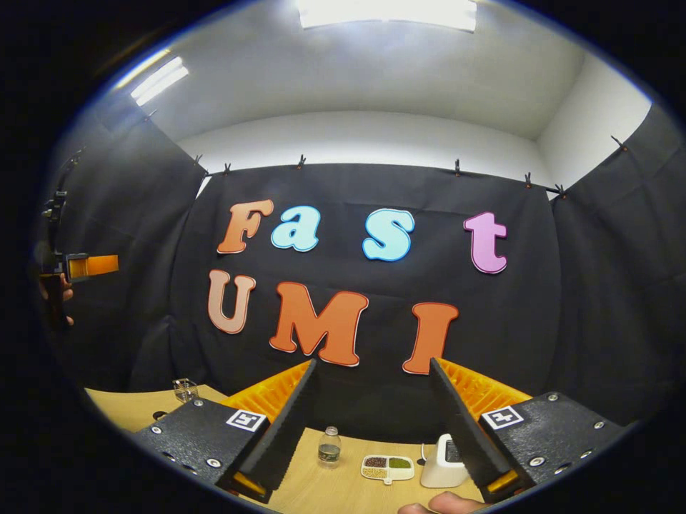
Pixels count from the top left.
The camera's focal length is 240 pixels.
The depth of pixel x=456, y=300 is 61.9 centimeters.
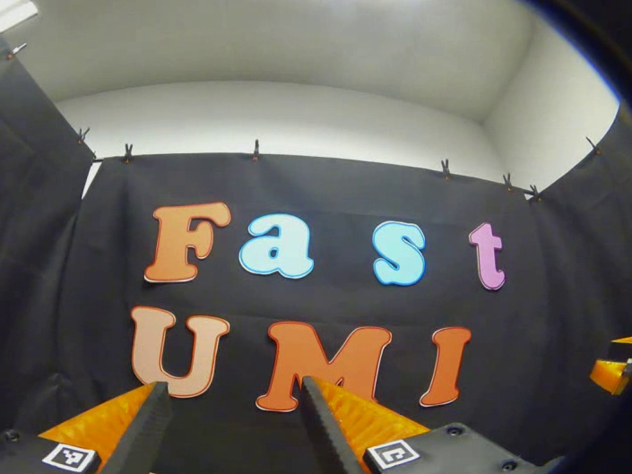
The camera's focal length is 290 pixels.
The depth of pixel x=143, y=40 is 146.3 centimeters.
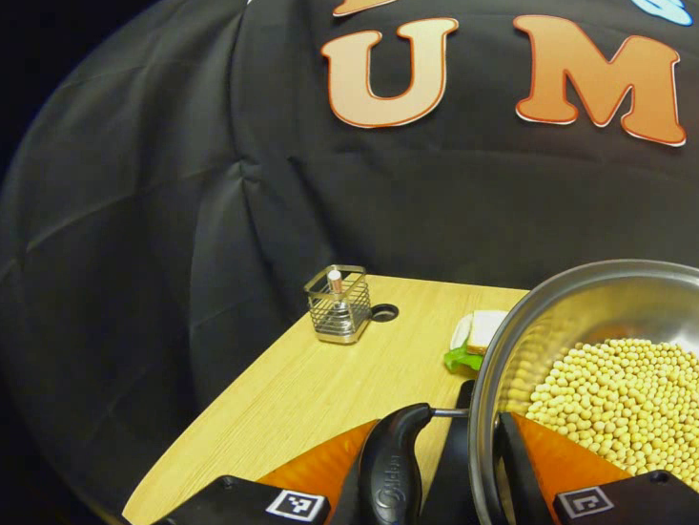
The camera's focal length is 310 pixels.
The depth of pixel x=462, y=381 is 35.5 centimeters.
